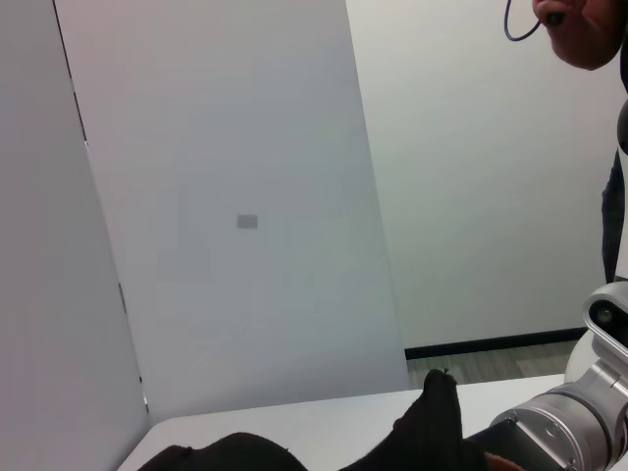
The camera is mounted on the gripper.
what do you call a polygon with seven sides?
a heptagon
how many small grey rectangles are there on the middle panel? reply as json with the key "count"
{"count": 1}
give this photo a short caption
robot workspace with pale panels
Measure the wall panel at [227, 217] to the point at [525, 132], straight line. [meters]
1.67
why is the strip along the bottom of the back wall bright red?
it isn't red, the strip along the bottom of that wall is black.
